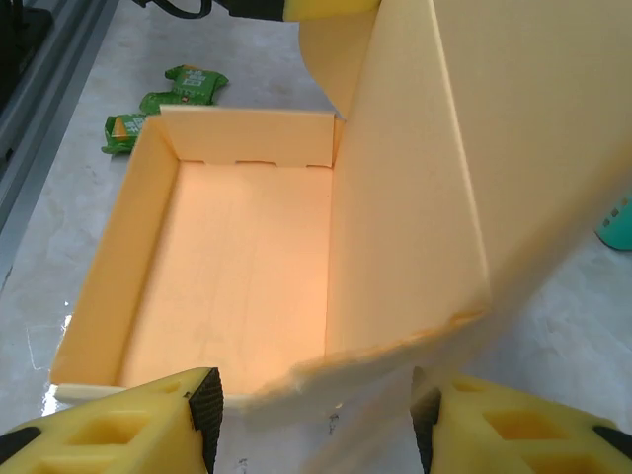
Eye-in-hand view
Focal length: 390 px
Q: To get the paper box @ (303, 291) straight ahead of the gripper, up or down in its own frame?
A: down
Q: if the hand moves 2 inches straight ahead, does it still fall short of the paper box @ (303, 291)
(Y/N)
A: Y
